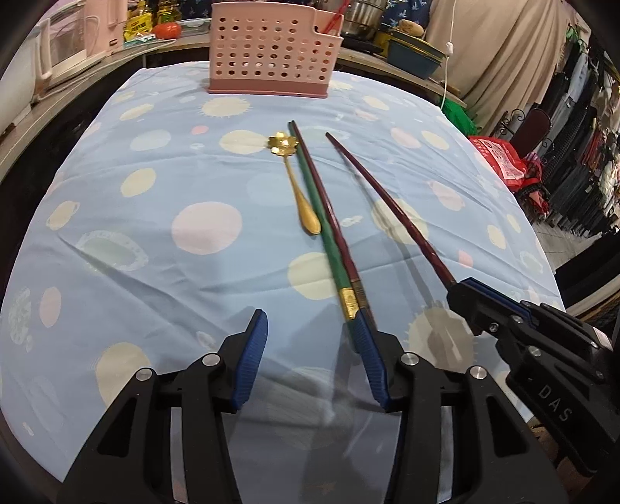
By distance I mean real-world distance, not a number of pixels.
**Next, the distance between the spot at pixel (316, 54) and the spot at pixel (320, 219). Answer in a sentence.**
As the crow flies, the spot at pixel (316, 54) to the spot at pixel (320, 219) is 26.3 centimeters.

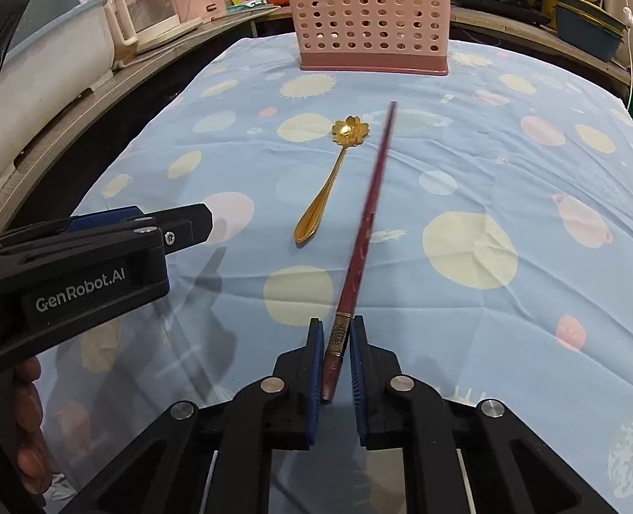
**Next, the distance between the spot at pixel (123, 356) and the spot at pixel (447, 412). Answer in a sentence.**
As the crow flies, the spot at pixel (123, 356) to the spot at pixel (447, 412) is 16.3 centimeters.

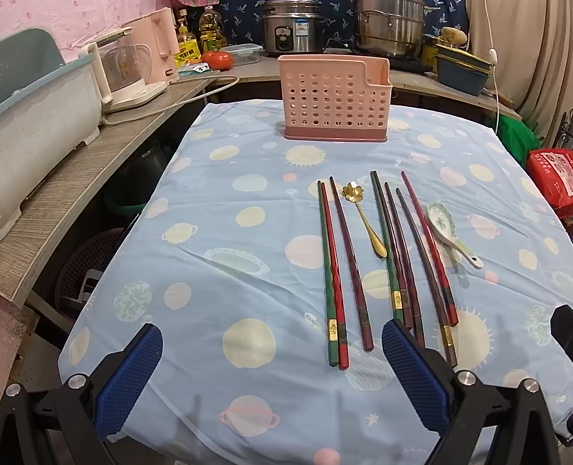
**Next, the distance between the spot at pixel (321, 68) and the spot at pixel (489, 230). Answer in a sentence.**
As the crow flies, the spot at pixel (321, 68) to the spot at pixel (489, 230) is 33.6 centimeters.

